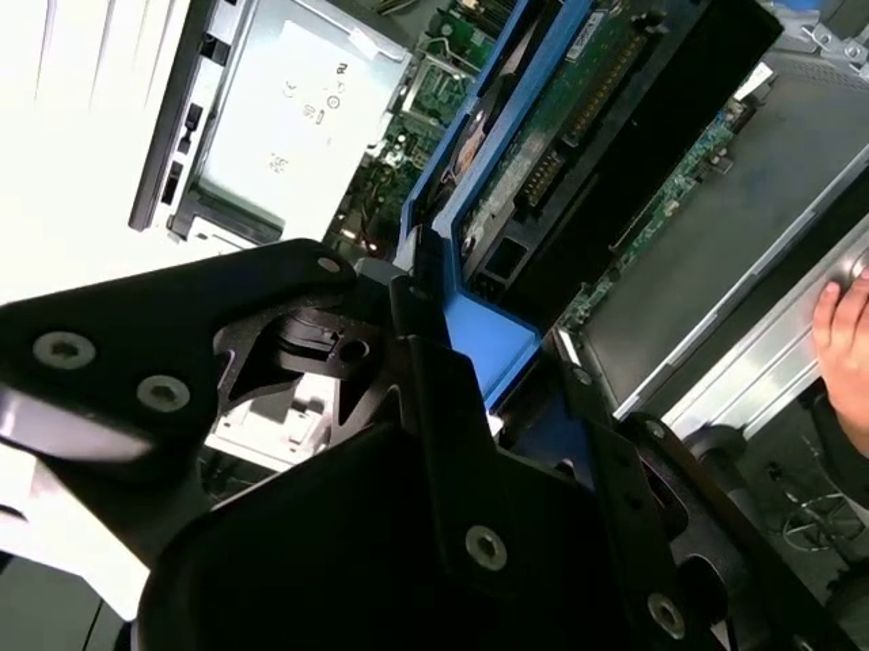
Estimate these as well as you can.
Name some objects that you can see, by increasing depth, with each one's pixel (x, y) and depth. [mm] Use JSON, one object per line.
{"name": "green circuit board", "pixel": [608, 42], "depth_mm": 115}
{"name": "green circuit board", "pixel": [448, 57], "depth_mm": 390}
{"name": "green circuit board", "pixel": [683, 181], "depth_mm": 443}

